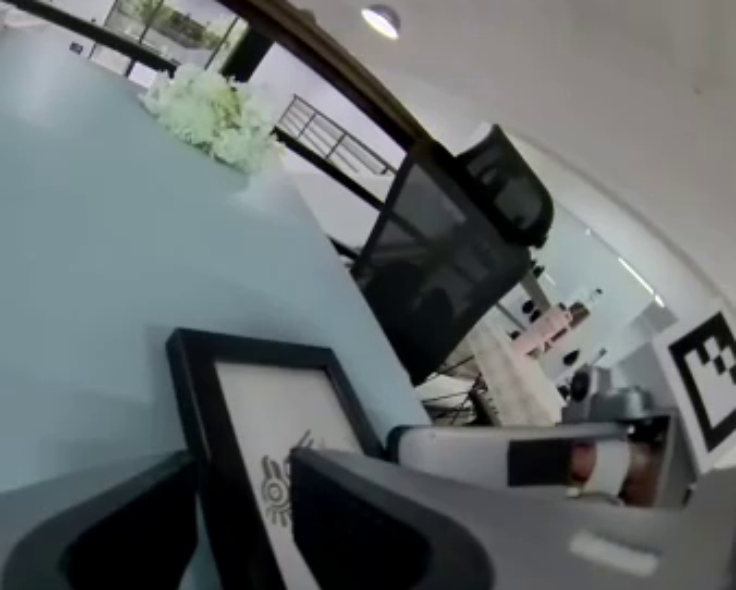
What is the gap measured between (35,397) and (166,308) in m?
0.080

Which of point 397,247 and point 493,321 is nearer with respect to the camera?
point 397,247

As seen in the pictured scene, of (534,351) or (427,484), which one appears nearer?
(427,484)

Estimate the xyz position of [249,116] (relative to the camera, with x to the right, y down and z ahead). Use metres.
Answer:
(-0.128, -0.216, 0.342)

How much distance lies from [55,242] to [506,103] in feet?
14.104

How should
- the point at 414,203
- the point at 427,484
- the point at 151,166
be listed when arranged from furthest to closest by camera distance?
the point at 414,203, the point at 151,166, the point at 427,484

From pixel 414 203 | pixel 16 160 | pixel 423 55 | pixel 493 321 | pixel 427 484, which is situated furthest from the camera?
pixel 423 55

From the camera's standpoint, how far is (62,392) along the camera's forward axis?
0.075 meters

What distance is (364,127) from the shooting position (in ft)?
16.021

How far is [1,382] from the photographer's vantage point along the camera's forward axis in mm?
58

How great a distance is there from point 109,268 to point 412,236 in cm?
73.5

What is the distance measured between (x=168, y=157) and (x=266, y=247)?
0.444ft

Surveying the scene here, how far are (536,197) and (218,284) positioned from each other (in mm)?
912

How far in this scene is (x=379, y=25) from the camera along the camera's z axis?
351.7 cm

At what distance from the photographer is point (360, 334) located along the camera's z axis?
0.982ft

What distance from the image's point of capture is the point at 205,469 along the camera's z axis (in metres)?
0.096

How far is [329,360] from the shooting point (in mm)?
201

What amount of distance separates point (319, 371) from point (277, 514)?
0.093 m

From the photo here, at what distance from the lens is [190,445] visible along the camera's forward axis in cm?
10.2

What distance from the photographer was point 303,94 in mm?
5126

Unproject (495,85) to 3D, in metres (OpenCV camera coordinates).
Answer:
(1.596, -2.328, 3.527)

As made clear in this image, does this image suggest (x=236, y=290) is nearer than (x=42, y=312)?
No

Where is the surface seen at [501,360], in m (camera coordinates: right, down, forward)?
(0.476, 0.224, 1.187)
